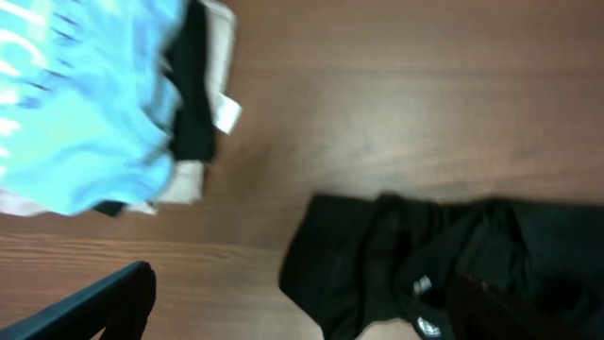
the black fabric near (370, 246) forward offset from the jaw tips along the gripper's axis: 7.6 inches.
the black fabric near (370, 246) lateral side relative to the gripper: Right.
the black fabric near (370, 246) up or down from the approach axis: Down.
